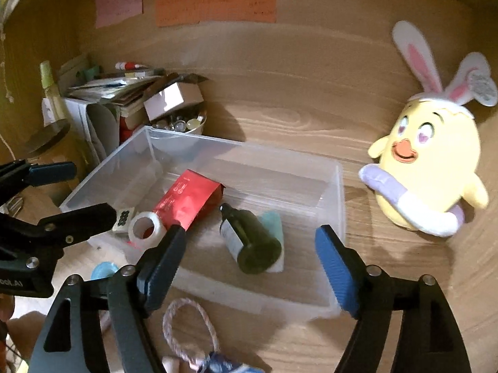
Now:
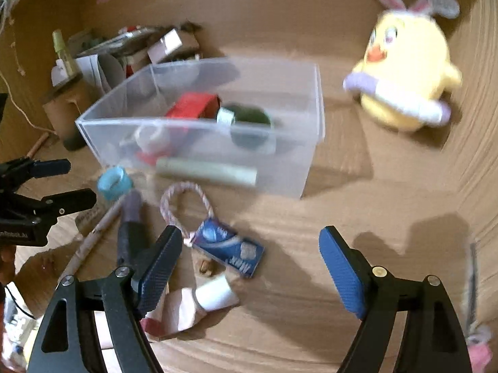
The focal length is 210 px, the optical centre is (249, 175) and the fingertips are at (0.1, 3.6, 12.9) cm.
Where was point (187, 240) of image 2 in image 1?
[194, 366]
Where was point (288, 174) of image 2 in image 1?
[295, 306]
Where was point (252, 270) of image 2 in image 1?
out of view
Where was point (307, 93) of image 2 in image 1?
[322, 188]
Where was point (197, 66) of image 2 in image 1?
[200, 138]
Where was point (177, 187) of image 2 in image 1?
[178, 303]
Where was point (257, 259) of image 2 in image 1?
out of view
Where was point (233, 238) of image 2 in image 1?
[237, 369]
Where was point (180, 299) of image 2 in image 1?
out of view
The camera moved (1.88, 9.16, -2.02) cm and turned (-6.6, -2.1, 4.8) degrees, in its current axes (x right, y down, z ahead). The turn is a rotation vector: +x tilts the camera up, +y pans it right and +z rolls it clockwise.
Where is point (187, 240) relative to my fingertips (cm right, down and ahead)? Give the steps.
Match in image 1: (194, 366)
Lens distortion: too large to triangulate
Depth by eye ≈ 15.0 cm
Right of the camera ≈ -4.7 cm
Down from the camera ≈ 5.0 cm
Offset = (right, down, depth) - fingertips = (-4.7, 5.0, 15.0) - (0.1, 3.6, 12.9) = (-4.8, 1.4, 2.1) cm
If I closed now, would that point be between the fingertips? no
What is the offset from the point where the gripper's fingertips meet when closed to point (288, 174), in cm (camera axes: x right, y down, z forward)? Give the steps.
Match in image 1: (295, 306)
Lens distortion: too large to triangulate
Depth by eye ≈ 16.5 cm
Right of the camera = (x - centre x) · depth / focal length = (288 - 249) · 16.5 / 210 = 3.1 cm
Down from the camera = (y - centre y) · depth / focal length = (174 - 175) · 16.5 / 210 = -0.1 cm
Offset = (right, down, depth) - fingertips = (3.1, -0.1, 16.5) - (0.1, 3.6, 12.9) = (3.0, -3.7, 3.6) cm
If I closed now, would that point be between the fingertips? no
